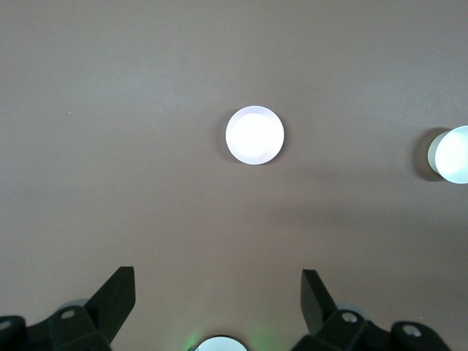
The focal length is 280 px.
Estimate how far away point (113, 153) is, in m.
0.648
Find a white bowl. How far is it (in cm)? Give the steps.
Location: (450, 153)
Edges: (447, 130), (447, 180)
Size in the image = 180 - 130 = 50 px
True size ≈ 10.5 cm
Distance from the camera = focal length × true size / size in the image = 280 × 10.5 / 50 = 58.8 cm
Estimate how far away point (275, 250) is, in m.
0.673
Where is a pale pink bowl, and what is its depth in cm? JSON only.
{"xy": [254, 135], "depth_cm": 61.6}
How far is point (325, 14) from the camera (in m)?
0.578
